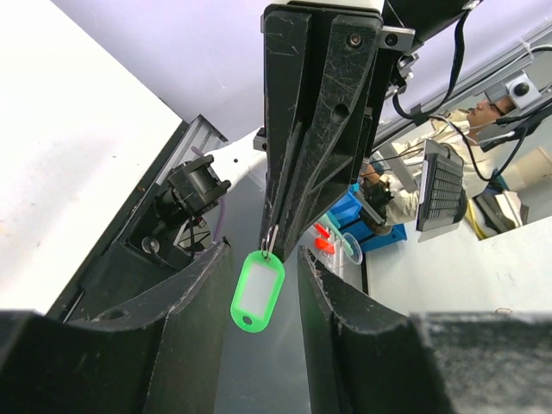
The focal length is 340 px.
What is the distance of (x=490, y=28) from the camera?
0.578 m

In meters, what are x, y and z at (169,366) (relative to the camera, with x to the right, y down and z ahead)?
(-0.020, 0.030, 0.065)

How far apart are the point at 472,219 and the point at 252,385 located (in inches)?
93.62

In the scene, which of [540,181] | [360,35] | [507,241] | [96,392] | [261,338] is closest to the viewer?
[96,392]

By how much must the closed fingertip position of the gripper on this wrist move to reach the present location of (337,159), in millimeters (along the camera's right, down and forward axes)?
(43, -48, 53)

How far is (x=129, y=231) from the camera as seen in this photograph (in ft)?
1.762

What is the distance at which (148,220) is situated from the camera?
0.559 m

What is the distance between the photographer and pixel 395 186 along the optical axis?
1.464 metres

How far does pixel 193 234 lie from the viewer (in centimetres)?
62.7

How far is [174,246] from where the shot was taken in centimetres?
58.5

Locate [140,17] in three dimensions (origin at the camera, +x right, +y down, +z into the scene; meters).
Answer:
(-0.268, -0.386, 0.671)

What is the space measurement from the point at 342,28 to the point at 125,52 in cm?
71.4

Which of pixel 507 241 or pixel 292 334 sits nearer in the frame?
pixel 292 334

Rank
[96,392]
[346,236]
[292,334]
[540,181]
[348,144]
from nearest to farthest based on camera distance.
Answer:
[96,392] → [348,144] → [292,334] → [346,236] → [540,181]

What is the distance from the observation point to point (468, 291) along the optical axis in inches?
84.92

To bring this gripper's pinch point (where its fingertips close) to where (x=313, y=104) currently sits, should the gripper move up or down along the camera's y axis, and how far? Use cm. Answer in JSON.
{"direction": "up", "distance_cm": 7.4}

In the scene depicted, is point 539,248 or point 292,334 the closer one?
point 292,334

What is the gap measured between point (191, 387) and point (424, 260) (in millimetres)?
2686

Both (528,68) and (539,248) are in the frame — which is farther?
(539,248)

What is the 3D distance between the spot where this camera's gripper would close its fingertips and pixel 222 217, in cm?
57.0

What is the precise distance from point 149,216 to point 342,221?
0.779 metres

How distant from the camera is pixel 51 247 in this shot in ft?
1.453

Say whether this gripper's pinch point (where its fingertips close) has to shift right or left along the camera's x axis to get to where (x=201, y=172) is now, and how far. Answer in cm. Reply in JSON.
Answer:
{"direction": "left", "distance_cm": 10.3}

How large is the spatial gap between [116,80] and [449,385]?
75.9 cm

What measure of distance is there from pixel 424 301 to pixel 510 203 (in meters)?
0.927

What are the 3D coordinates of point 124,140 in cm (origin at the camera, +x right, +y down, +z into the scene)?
(-27.1, -12.8, 61.1)

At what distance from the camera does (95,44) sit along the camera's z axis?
2.162 feet
